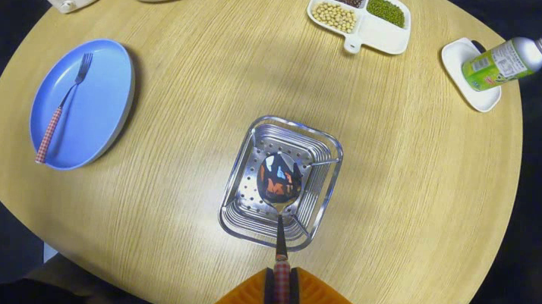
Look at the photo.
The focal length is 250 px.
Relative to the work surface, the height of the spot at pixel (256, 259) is 0 centimetres.
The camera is 28 centimetres above the work surface.
